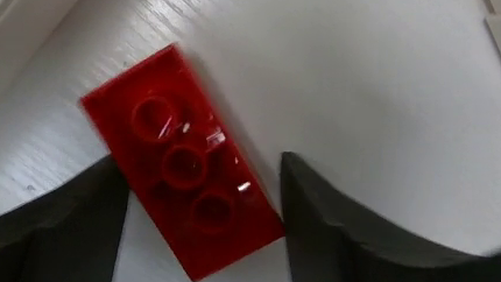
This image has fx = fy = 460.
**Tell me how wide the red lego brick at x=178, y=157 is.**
0.030 m

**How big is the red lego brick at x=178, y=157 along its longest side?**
0.062 m

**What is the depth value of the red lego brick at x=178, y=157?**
0.125 m

